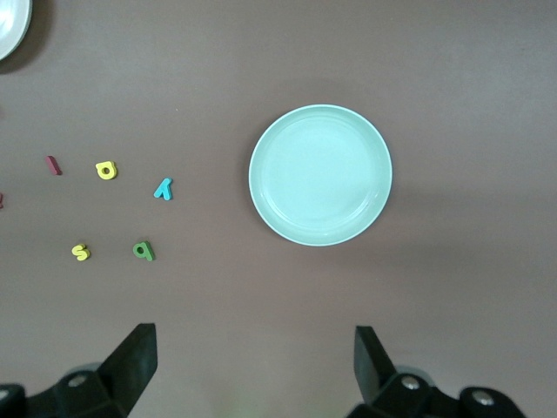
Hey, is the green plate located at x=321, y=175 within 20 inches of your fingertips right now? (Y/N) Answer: Y
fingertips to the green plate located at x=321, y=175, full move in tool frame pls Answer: 2.9 inches right; 2.8 inches up; 13.1 inches forward
